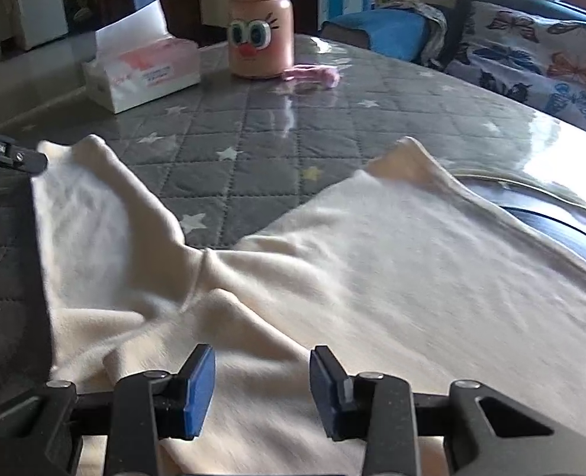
Query: distance from camera to the spot at (523, 196)? No need to be exact.
Result: 34 centimetres
Query: Is the spot at (153, 12) in excess of 90 centimetres from the lens?
Result: No
Query: What depth does the camera see the spot at (135, 364) at? No need to be exact.
Result: 19 centimetres
Query: Next, the distance between the spot at (534, 332) and the spot at (36, 50). No need to be exact.
Result: 476 centimetres
Query: Tell me the distance from the viewpoint to the spot at (71, 158). No need to be exact.
Result: 37 centimetres
Query: Tell me how far into the scene the spot at (534, 332) sits, measured from the camera. No need to be exact.
Result: 23 centimetres
Query: How long would a straight line from the spot at (153, 12) to the spot at (464, 362) be? No need to be exact.
Result: 50 centimetres
Query: Work out whether the spot at (464, 362) or the spot at (36, 50) is the more distant one.
Result: The spot at (36, 50)
